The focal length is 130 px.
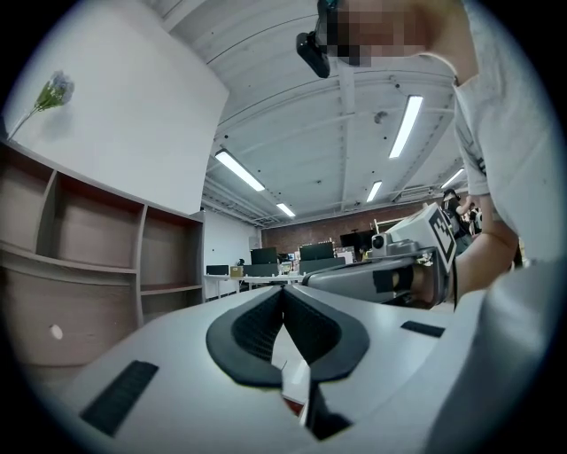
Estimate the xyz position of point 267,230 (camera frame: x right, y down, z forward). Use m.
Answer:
(-0.584, 0.197, 5.299)

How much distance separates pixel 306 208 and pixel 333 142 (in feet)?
9.106

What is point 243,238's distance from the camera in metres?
4.881

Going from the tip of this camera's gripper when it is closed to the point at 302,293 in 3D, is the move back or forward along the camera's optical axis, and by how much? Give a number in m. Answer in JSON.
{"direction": "back", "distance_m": 0.019}

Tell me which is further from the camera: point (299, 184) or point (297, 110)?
point (299, 184)

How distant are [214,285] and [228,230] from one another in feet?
5.894

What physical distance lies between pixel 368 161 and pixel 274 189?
8.019ft

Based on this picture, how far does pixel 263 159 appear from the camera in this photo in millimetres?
2416

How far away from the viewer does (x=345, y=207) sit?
4722 mm

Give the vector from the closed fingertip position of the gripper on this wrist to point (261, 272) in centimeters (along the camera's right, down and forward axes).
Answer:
(-41.5, 92.1, 251.6)

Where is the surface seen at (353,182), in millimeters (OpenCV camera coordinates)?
(2026, -1208, 3383)

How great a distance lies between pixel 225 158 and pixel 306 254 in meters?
2.098

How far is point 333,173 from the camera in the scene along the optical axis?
2.994 m

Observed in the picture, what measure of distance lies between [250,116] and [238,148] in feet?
2.126

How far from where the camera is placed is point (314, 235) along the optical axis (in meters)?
4.894

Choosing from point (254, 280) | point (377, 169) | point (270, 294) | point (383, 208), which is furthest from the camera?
point (383, 208)

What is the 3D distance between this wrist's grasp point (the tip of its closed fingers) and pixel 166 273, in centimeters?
61.9

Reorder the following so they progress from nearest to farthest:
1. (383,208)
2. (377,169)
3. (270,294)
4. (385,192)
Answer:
(270,294) < (377,169) < (385,192) < (383,208)

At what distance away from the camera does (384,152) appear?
2215 millimetres

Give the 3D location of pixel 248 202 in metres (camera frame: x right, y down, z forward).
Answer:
(-1.010, -0.688, 3.960)

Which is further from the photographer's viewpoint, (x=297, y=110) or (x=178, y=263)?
(x=297, y=110)

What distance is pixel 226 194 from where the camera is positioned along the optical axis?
3287 mm

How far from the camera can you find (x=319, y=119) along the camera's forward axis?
1637mm

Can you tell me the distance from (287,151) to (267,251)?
2028mm

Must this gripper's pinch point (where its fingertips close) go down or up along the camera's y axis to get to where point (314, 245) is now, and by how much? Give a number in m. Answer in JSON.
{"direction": "down", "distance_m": 0.321}

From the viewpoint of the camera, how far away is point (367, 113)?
124.9 centimetres

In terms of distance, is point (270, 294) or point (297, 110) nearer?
point (270, 294)
